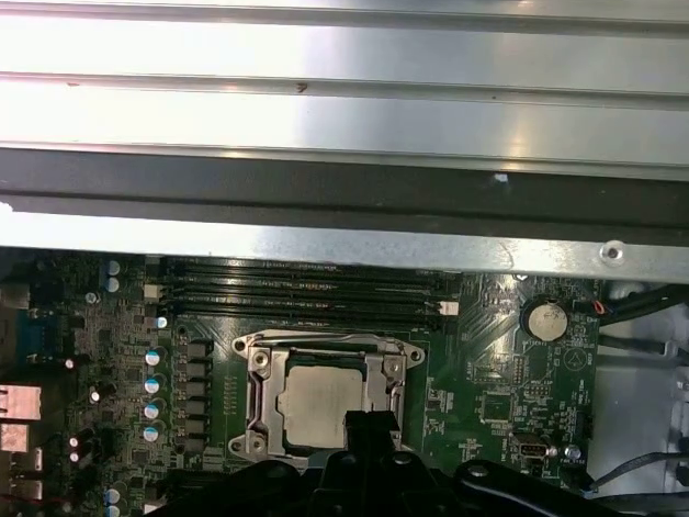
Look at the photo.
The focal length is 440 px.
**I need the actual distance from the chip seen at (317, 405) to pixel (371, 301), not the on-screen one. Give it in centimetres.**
6.2 centimetres

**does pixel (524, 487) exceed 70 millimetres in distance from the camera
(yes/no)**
Yes

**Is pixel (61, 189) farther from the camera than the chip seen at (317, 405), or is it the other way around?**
The chip seen at (317, 405)

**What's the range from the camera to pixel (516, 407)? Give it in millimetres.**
234 millimetres

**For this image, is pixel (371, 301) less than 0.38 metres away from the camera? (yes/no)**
Yes

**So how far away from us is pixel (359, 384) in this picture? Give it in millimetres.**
226 millimetres

